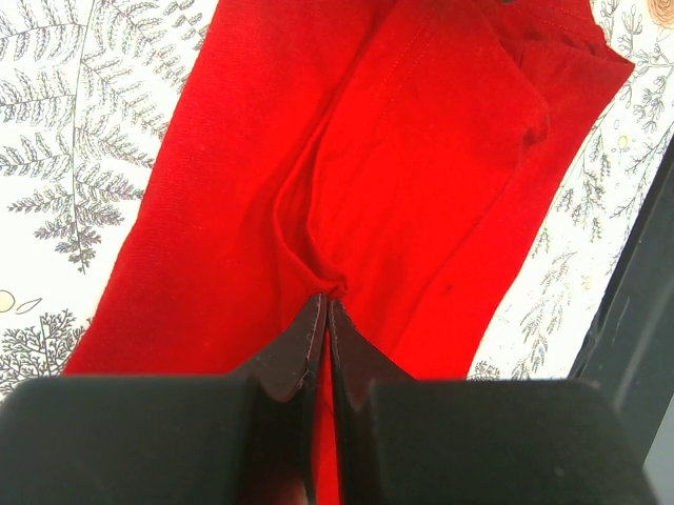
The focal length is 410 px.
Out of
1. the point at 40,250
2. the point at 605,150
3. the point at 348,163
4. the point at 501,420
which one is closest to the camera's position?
the point at 501,420

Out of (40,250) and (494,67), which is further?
(494,67)

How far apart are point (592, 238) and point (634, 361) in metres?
0.119

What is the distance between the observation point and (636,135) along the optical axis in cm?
27.4

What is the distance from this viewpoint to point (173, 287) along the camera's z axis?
16.6 cm

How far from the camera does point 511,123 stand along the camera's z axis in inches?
7.94

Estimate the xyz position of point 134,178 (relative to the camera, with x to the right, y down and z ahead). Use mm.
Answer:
(-76, -30, 160)

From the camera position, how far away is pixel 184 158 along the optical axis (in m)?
0.161

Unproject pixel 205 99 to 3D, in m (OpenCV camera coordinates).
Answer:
(-0.048, -0.062, 0.161)

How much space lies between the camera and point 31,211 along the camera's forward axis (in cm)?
14.8

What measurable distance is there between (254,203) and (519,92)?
0.141 m

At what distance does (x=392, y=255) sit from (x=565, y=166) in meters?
0.123

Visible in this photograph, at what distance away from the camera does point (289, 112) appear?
0.173 meters

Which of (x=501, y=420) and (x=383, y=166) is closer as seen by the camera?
(x=501, y=420)

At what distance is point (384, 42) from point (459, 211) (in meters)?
0.087

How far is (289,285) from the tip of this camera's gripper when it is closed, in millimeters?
35

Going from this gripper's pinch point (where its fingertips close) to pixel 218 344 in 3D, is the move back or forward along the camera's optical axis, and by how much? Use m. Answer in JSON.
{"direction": "forward", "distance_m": 0.027}

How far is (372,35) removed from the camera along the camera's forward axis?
18.0cm

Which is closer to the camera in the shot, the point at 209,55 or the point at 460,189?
the point at 209,55

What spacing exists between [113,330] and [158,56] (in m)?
0.108

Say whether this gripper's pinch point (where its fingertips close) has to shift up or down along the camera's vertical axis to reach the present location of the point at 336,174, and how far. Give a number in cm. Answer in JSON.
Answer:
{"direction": "up", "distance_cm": 5.5}

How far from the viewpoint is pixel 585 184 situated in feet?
0.857

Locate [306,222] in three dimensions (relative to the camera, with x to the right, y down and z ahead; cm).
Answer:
(-0.9, -1.5, 17.9)

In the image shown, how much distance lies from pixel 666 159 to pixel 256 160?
0.974 feet

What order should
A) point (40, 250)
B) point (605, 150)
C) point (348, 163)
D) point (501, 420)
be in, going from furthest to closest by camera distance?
point (605, 150) > point (348, 163) > point (40, 250) > point (501, 420)

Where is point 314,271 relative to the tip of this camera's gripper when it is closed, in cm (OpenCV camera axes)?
(-0.5, -1.1, 3.2)

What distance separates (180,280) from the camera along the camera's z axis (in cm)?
16.7
